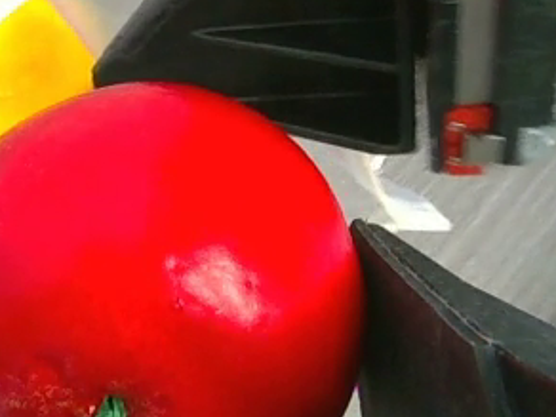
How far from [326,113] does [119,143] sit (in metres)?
0.075

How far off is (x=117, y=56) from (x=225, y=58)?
0.091 ft

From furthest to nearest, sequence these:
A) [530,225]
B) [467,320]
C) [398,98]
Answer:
1. [530,225]
2. [398,98]
3. [467,320]

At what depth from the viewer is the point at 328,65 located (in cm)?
16.7

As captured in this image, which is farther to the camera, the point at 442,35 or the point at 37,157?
the point at 442,35

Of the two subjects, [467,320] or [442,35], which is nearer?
[467,320]

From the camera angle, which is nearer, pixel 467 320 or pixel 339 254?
pixel 467 320

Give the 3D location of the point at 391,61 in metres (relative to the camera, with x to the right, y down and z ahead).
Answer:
(0.022, -0.030, 0.155)

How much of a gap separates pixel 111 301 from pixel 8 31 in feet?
0.647

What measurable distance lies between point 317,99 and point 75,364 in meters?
0.096

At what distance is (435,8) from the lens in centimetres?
13.1

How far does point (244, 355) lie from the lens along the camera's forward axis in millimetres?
104

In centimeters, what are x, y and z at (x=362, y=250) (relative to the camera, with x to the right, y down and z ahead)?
(1.4, 0.7, 13.6)

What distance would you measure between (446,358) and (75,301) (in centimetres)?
4.8

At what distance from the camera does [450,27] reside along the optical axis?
0.134 m

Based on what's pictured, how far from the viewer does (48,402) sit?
0.101 metres

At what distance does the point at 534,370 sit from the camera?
0.272 feet

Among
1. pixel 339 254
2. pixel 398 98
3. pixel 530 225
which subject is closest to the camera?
pixel 339 254

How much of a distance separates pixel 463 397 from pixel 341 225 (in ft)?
0.129

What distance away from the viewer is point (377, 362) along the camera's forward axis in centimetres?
12.7

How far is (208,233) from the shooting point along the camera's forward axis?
0.105m

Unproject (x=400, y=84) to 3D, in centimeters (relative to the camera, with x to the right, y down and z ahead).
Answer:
(2.5, -2.6, 16.0)

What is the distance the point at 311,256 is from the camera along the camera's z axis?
0.114 metres
